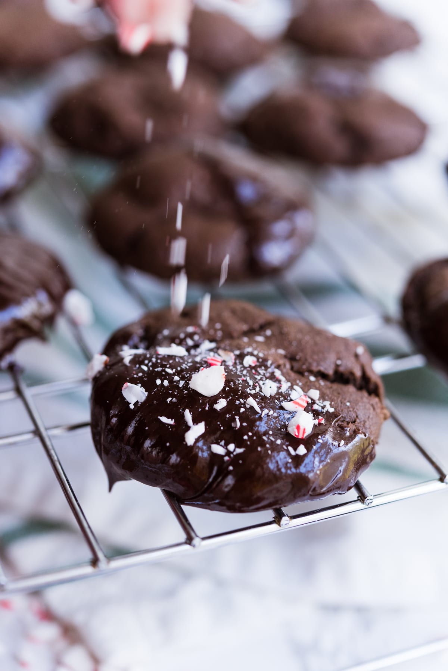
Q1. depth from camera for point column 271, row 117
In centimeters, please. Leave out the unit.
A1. 37.7

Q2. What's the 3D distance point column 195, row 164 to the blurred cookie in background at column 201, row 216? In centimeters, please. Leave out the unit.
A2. 1.7

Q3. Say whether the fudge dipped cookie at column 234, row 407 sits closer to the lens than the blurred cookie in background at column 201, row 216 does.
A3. Yep

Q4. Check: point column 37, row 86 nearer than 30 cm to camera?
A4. Nope

